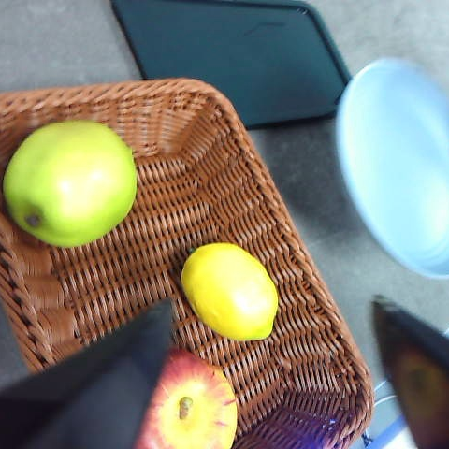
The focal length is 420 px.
[INFO] the green apple at pixel (70, 182) width estimate (cm): 7.9
[INFO] the red-yellow apple at pixel (187, 408) vs the basket at pixel (276, 244) farther: basket
[INFO] straight-line distance the basket at pixel (276, 244) to the green apple at pixel (70, 182) (cm): 15.3
[INFO] distance from camera to the green apple at pixel (70, 182) (cm): 24.3
